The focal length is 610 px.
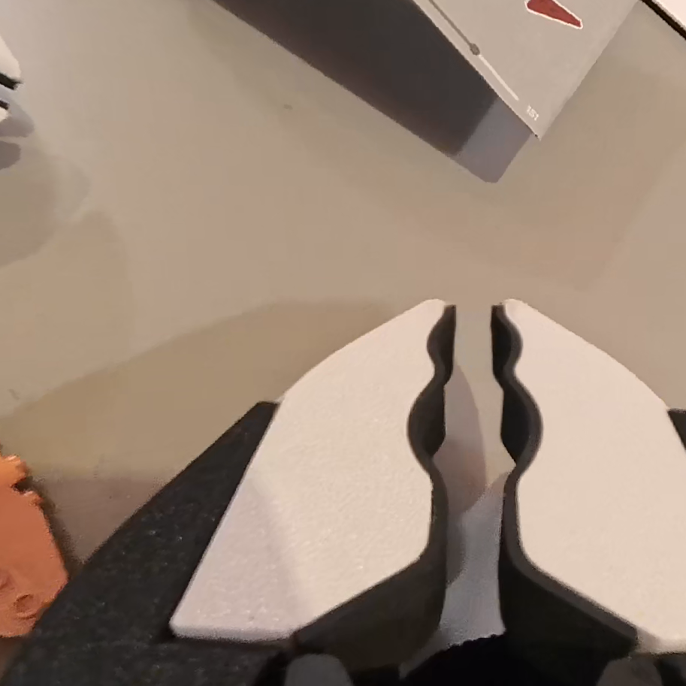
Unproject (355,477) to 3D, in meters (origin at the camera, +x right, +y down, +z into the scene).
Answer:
(0.003, 0.018, 0.084)

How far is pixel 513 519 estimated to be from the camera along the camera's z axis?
0.242 feet

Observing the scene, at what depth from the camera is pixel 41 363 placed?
162 millimetres

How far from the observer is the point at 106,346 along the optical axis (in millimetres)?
165

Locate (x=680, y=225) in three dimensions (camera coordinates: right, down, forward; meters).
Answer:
(0.125, -0.044, 0.203)

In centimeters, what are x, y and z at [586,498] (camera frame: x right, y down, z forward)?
(3.2, 2.1, 7.5)

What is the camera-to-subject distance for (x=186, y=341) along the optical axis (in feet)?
0.549

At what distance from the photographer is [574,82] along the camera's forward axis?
0.591ft

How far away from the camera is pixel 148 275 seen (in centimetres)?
17.4

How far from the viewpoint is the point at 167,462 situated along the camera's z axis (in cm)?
15.5

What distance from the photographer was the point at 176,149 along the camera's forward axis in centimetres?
19.1

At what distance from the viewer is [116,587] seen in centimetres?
7.4
